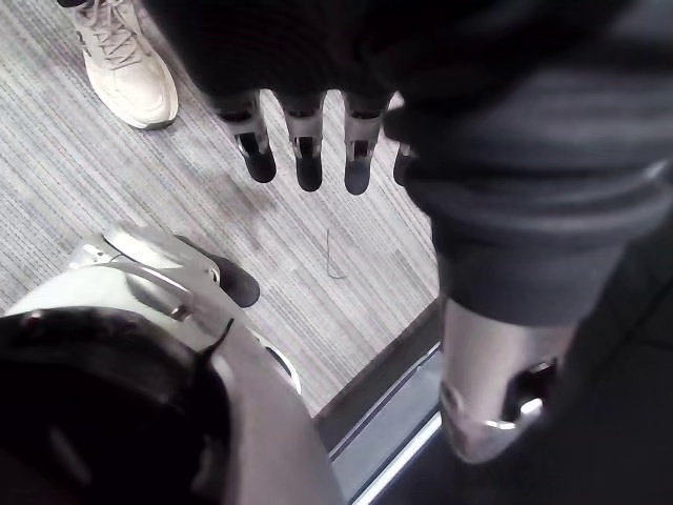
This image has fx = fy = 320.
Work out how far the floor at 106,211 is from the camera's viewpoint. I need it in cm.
About 52.2 centimetres from the camera.
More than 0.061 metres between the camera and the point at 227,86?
Yes.
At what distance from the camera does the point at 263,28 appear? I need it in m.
Close to 0.070 metres.
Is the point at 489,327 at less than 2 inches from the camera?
No.
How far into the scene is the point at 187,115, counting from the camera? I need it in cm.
Around 55.5 centimetres.
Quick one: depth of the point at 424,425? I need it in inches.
22.6 inches.
